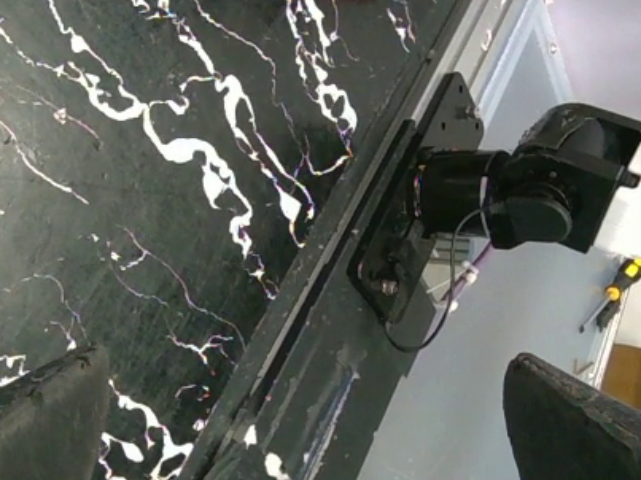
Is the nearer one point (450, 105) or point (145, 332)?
point (145, 332)

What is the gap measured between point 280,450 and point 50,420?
322 mm

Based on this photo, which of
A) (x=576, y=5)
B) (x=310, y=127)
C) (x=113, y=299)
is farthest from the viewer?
(x=576, y=5)

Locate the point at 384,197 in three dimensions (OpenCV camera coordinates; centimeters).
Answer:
(4.4, -2.9, 48.4)

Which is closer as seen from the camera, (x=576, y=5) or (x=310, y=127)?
(x=310, y=127)

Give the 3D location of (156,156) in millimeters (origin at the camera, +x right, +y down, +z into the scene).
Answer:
(-79, -40, 332)

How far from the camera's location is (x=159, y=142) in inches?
13.15

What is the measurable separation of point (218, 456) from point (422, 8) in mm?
346

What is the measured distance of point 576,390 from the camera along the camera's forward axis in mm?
112

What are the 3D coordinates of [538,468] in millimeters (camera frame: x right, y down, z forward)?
(40, 42, 124)

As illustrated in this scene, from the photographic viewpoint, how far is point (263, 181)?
0.391m

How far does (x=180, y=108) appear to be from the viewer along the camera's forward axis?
1.124ft

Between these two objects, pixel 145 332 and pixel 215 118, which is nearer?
pixel 145 332

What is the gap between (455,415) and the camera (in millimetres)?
597

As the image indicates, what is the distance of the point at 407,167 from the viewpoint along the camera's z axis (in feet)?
1.633

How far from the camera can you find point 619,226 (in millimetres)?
412

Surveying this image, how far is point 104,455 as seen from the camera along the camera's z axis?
317 millimetres

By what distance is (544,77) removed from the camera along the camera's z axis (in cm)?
69.8

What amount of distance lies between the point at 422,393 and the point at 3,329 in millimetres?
354

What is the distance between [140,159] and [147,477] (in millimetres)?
157

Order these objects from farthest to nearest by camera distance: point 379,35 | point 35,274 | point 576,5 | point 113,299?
point 576,5
point 379,35
point 113,299
point 35,274

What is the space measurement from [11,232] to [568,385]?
0.235 m

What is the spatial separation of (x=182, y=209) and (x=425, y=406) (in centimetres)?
30.0
